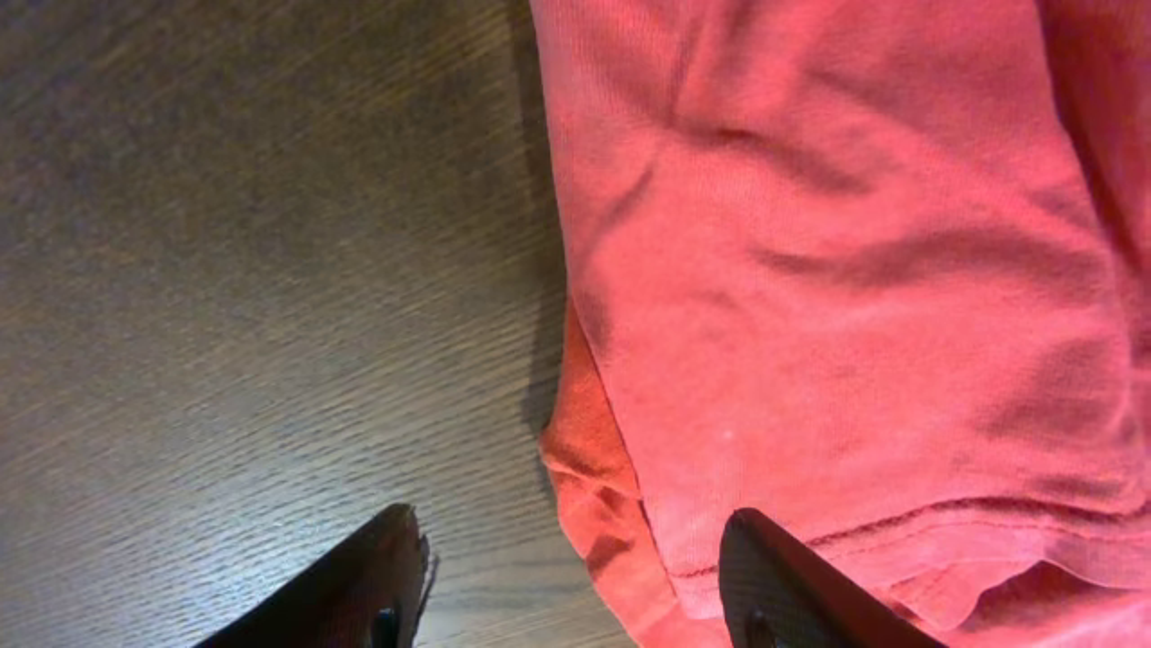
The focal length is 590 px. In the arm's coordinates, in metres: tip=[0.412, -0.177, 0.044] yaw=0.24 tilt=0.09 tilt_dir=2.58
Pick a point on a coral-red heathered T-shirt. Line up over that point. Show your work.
Coral-red heathered T-shirt: pixel (846, 270)
Going straight down, the gripper lands at: (583, 393)
Gap right in the image ≈ 0.057 m
Gap up in the image ≈ 0.031 m
Image right, in the arm's axes = (cos(yaw), sin(yaw)) = (cos(0.24), sin(0.24)) = (0.971, 0.238)
Image up, in the arm's axes = (-sin(yaw), cos(yaw)) = (-0.238, 0.971)
Move = gap right * image right + gap up * image up = 0.057 * (0.971, 0.238) + 0.031 * (-0.238, 0.971) = (0.048, 0.044) m
Goal = tip + move = (0.412, -0.177) + (0.048, 0.044) = (0.460, -0.133) m
Length of the move = sqrt(0.048^2 + 0.044^2) = 0.065 m
Already lined up (within 0.02 m)? 0.065 >= 0.02, so no
